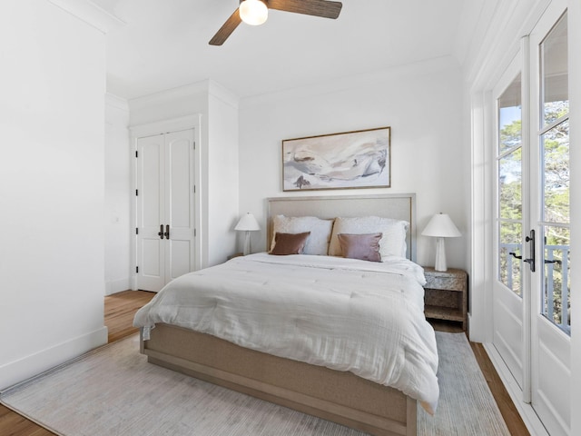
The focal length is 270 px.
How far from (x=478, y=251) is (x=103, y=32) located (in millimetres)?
3775

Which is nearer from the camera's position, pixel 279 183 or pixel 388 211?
pixel 388 211

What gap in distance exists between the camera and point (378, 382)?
134cm

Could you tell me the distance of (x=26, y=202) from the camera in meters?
1.91

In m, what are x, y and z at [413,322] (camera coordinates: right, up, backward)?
(0.63, -0.54, -1.40)

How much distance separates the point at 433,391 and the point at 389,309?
0.39 metres

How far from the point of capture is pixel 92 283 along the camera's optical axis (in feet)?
7.64

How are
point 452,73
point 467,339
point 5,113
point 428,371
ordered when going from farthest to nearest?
point 452,73 > point 467,339 > point 5,113 > point 428,371

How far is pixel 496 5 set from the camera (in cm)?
174

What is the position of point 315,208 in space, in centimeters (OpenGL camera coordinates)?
(32, 12, -356)

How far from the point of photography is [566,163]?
4.26ft

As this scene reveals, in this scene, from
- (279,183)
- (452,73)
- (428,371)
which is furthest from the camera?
(279,183)

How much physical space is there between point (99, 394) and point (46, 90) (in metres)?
2.16

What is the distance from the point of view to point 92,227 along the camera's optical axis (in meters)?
2.33

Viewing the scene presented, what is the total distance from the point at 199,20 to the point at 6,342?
282cm

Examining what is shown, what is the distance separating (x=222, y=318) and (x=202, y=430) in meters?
0.57

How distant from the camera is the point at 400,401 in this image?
1337mm

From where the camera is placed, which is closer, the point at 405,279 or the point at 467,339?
the point at 405,279

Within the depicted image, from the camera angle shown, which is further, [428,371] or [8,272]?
[8,272]

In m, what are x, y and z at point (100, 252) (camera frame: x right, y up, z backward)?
(-1.66, -0.30, -2.40)

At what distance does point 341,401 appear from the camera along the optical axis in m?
1.45

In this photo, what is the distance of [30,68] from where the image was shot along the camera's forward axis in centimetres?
193

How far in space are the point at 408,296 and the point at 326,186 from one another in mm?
2074
